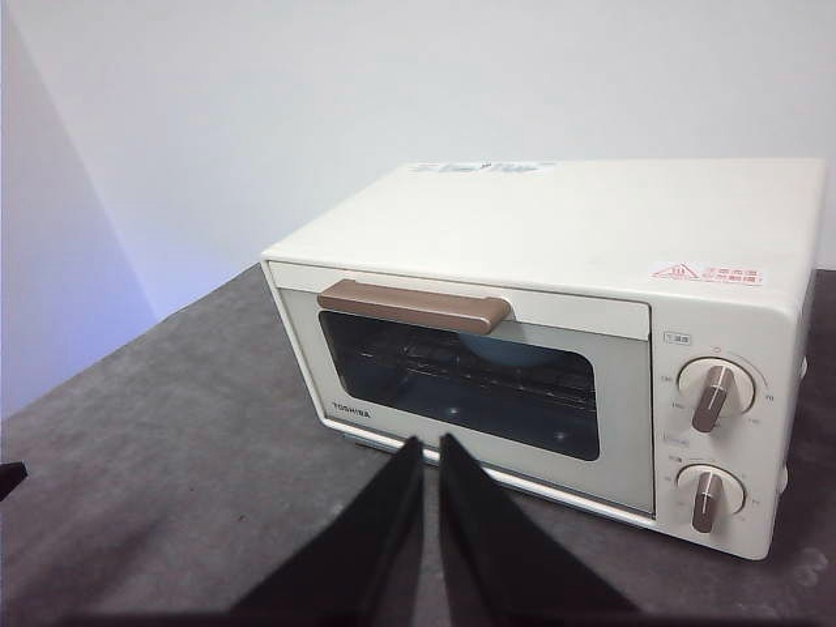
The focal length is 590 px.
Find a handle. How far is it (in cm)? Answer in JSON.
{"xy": [465, 314], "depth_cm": 34.2}
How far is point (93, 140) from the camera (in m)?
1.076
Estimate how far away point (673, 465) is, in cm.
34.7
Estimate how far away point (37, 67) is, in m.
1.024
